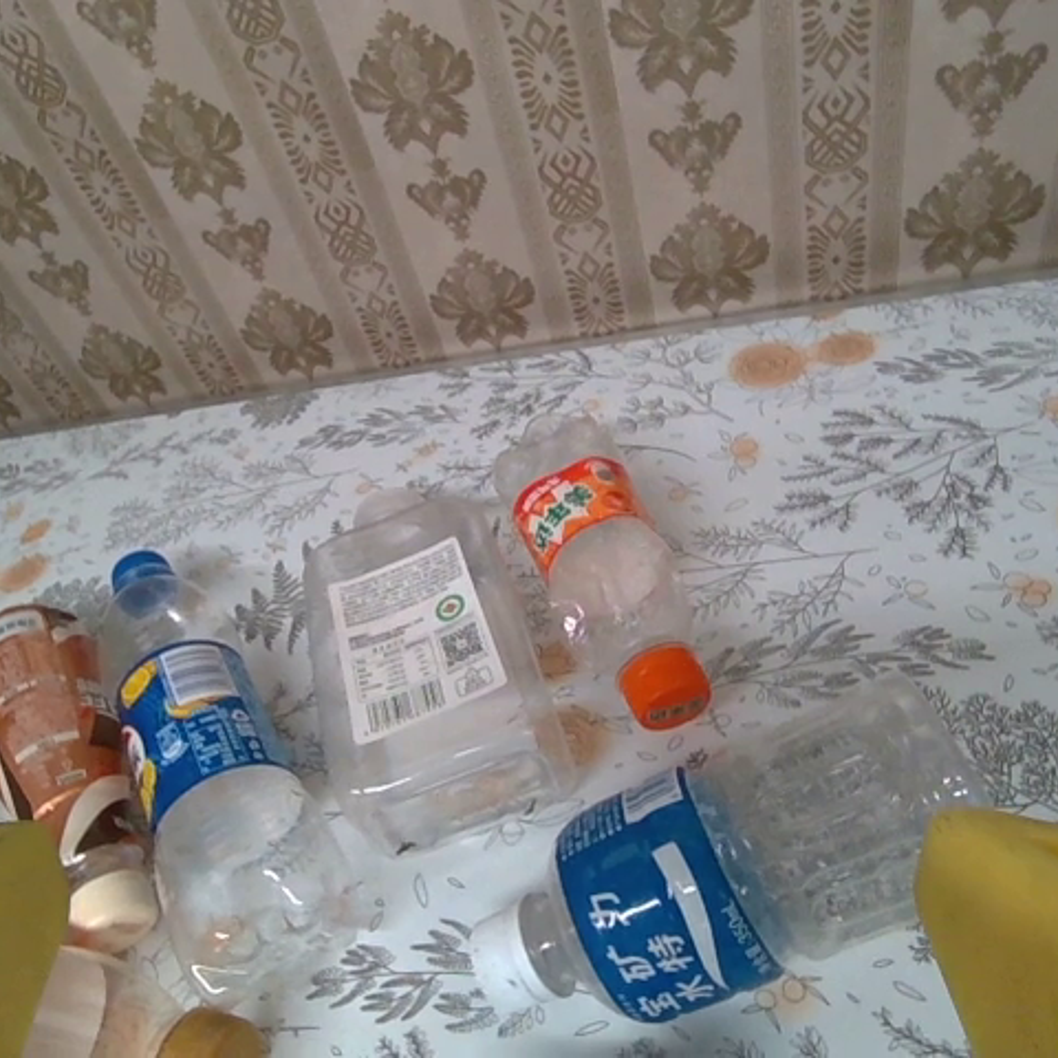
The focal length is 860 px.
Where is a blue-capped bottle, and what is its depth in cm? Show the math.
Pixel: (250, 865)
Endpoints: (139, 800), (276, 734)
Span in pixels = sqrt((276 - 139)^2 + (800 - 734)^2) = 152 px
True span ≈ 5.5 cm
Distance from the camera = focal length * true span / span in pixels = 860 * 5.5 / 152 = 31.1 cm
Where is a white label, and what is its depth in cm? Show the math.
Pixel: (417, 649)
Endpoints: (342, 666), (482, 613)
Span in pixels = sqrt((482 - 342)^2 + (666 - 613)^2) = 150 px
True span ≈ 5.9 cm
Distance from the camera = focal length * true span / span in pixels = 860 * 5.9 / 150 = 33.8 cm
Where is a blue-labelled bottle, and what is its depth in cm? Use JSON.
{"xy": [730, 891], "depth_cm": 23.5}
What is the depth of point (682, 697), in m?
0.310
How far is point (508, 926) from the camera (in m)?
0.272
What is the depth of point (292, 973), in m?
0.314
